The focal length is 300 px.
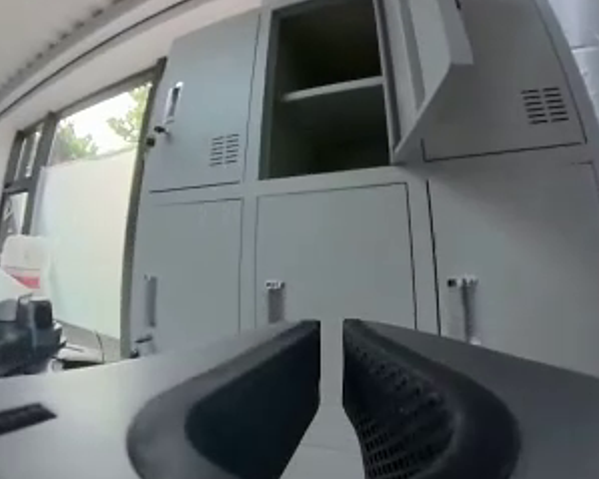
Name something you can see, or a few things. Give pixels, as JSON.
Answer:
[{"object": "open door", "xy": [413, 37]}]

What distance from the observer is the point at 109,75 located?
1933 mm

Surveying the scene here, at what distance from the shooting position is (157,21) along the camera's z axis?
4.792 feet

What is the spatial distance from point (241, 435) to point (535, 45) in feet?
2.042

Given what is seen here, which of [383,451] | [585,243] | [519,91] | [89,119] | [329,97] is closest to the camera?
[383,451]

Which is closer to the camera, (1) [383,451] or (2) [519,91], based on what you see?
(1) [383,451]

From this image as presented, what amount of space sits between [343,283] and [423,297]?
0.122 m

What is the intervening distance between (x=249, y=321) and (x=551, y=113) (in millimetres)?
606

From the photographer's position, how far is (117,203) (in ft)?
6.110

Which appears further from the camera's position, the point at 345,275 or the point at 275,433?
the point at 345,275

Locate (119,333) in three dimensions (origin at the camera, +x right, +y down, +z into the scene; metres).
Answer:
(-1.081, 0.595, 1.749)

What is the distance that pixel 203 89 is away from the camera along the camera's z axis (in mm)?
635

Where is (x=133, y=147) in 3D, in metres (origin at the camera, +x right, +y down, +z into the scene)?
(-1.122, -0.567, 1.856)

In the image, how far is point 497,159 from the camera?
378 mm

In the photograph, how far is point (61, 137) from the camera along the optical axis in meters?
2.398

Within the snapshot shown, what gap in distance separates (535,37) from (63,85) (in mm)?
3082

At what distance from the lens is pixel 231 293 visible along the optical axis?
1.811 feet

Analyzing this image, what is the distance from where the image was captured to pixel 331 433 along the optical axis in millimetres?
461
